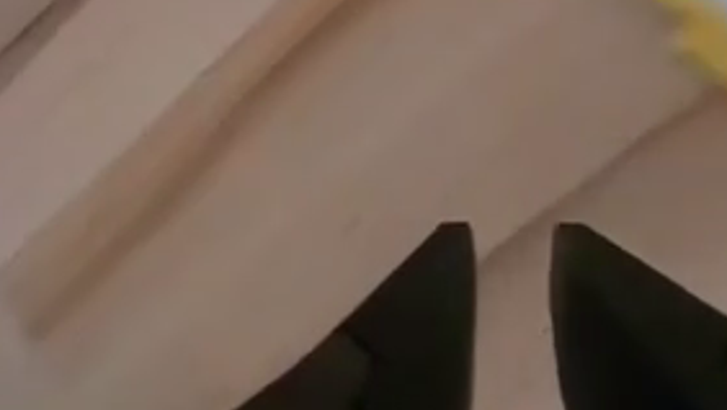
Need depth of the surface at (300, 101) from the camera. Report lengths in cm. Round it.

24

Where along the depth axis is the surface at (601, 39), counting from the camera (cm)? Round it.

20

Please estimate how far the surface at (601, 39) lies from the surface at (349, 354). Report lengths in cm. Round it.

16

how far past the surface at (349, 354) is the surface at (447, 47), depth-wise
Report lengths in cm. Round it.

15

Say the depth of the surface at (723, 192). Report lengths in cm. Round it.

20

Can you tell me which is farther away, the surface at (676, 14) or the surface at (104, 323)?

surface at (104, 323)

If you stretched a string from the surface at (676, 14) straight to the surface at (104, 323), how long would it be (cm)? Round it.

20

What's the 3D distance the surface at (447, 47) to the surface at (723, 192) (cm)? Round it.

8

